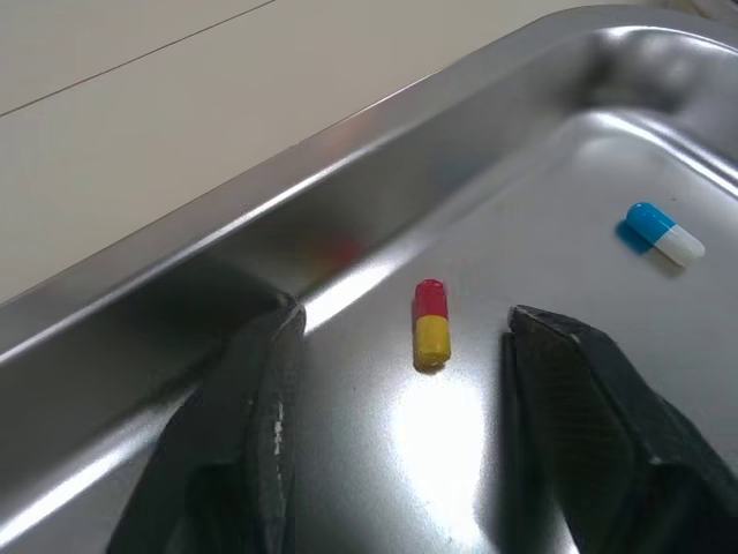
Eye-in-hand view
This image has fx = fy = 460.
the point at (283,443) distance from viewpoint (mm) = 80
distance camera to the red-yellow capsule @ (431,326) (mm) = 101
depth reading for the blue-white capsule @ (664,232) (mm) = 116
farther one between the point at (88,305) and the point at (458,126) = point at (458,126)
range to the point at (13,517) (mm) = 82
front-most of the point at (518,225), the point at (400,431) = point at (400,431)
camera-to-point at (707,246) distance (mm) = 125
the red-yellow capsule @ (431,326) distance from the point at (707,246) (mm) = 85
